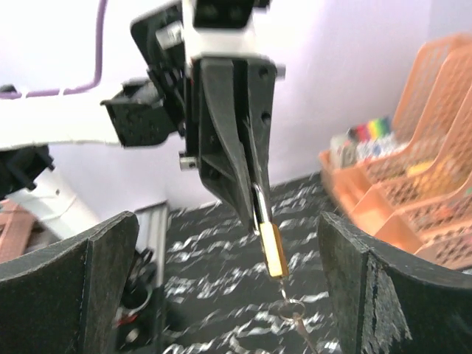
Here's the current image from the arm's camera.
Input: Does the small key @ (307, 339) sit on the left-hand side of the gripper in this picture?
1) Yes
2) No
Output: 2
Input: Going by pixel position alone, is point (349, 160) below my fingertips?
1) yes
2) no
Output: 2
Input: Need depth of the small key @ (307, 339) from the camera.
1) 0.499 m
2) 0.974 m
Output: 1
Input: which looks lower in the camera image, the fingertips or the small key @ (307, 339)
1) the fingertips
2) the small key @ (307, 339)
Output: 2
